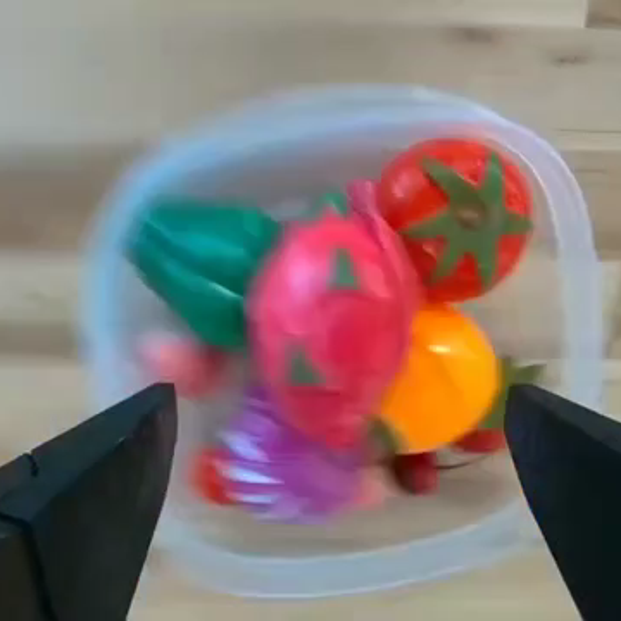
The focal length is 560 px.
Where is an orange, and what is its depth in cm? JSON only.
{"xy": [439, 380], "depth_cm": 18.5}
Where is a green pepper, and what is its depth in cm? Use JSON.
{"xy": [199, 261], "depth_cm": 18.1}
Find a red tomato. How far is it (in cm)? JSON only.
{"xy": [454, 218], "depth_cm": 17.1}
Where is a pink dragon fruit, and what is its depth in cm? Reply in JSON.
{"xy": [330, 328], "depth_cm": 15.4}
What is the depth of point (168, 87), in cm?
20.4
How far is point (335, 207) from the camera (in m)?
0.17
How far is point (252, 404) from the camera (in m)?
0.19
